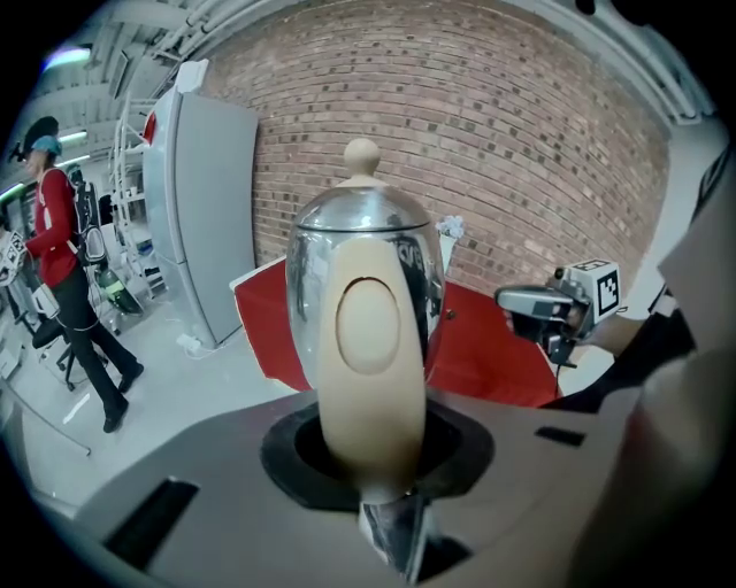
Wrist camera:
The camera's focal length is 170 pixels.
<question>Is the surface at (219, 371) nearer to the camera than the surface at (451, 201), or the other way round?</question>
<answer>Going with the surface at (451, 201).</answer>
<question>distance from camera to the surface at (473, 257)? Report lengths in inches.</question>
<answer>That's 32.1 inches.</answer>
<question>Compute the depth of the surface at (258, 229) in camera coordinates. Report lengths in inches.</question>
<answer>That's 43.3 inches.</answer>
